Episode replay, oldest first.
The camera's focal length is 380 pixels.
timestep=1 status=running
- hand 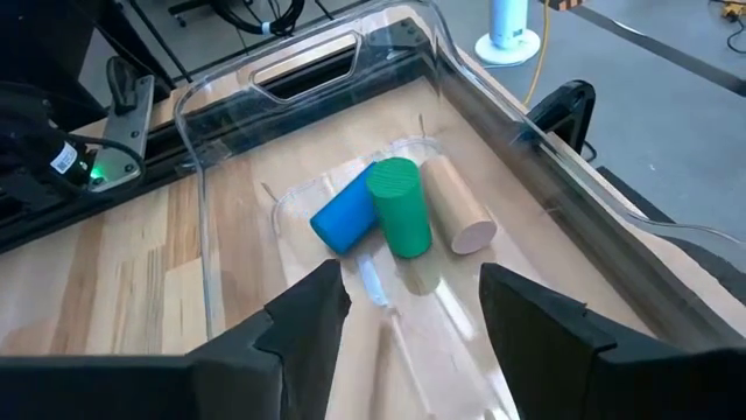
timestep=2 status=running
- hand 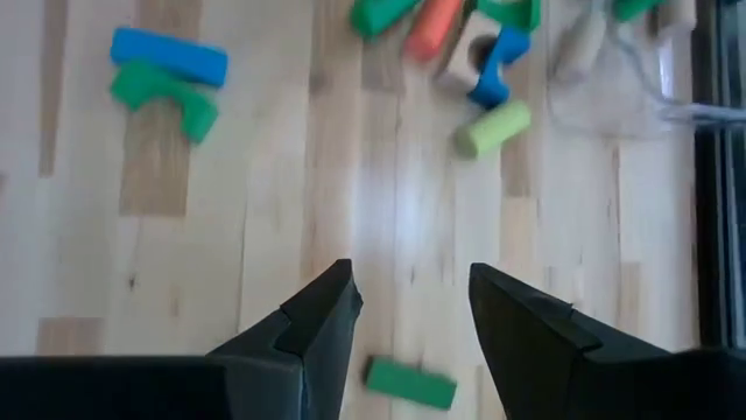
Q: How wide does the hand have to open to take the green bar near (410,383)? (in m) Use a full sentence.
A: Width-wise, the green bar near (410,383) comes in at 0.026 m.
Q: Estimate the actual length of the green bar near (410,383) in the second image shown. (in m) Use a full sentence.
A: The true length of the green bar near (410,383) in the second image shown, not its pixel size, is 0.078 m.
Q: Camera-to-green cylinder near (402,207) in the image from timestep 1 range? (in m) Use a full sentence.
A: From where the picture was taken, the green cylinder near (402,207) in the image from timestep 1 is about 0.205 m away.
